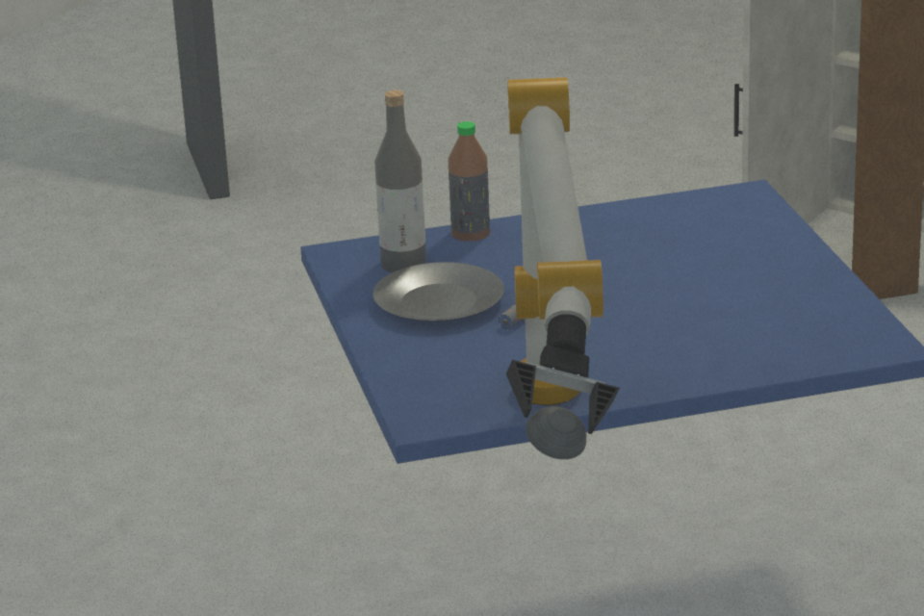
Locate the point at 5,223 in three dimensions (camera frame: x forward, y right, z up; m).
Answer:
(5.699, -1.081, 0.199)

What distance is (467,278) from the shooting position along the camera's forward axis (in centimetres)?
389.1

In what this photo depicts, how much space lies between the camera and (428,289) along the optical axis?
387.6cm

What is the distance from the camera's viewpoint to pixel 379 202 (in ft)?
12.808

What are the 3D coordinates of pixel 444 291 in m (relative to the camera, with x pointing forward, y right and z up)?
(3.868, -0.029, 0.027)

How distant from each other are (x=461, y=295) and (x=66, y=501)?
1087mm

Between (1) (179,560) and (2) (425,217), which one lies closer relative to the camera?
(1) (179,560)

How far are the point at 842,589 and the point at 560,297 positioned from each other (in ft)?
4.042

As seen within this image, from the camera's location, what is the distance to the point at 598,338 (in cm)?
370.9

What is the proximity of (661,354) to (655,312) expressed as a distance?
143 millimetres

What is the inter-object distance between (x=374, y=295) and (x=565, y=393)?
447 mm

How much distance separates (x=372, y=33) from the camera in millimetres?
6767

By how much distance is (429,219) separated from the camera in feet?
18.444

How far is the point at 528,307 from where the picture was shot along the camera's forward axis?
11.363ft

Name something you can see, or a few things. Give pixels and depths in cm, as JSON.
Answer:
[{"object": "plate", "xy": [438, 291], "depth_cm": 386.9}, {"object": "bottle", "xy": [399, 192], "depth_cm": 387.6}]

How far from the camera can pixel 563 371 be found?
10.191ft

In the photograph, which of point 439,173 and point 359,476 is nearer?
point 359,476

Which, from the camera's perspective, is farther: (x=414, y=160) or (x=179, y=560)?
(x=179, y=560)
